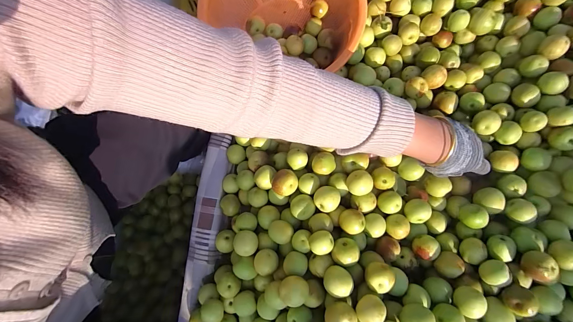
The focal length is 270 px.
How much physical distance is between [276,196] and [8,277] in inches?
11.20

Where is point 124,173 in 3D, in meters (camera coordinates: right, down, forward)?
(-0.268, 0.020, 0.455)

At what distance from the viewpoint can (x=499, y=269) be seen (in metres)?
0.333

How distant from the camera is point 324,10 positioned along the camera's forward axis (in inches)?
20.12

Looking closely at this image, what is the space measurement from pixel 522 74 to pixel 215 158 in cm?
49.5

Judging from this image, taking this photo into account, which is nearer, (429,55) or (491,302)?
(491,302)

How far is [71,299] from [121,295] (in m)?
0.324

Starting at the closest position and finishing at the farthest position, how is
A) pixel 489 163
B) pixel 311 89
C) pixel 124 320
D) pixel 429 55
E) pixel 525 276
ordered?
pixel 311 89
pixel 525 276
pixel 489 163
pixel 429 55
pixel 124 320

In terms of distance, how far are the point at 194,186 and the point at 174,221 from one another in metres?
0.096

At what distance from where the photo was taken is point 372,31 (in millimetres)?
459

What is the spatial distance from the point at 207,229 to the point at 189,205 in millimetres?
280

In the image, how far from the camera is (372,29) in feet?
1.503

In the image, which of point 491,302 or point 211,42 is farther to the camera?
point 491,302

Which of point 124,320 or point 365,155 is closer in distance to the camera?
point 365,155

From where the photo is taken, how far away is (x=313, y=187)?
15.56 inches

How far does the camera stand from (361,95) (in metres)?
0.271

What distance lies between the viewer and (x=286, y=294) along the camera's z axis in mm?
322

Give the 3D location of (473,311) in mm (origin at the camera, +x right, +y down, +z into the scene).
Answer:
(217, 174, 319)

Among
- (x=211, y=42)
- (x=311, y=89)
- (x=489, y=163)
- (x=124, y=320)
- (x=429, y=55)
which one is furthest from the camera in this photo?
(x=124, y=320)

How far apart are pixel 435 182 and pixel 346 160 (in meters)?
0.131

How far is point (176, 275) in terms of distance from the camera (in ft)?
2.101

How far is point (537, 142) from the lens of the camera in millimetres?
392

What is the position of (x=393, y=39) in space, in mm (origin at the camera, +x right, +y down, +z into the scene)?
(175, -199, 450)
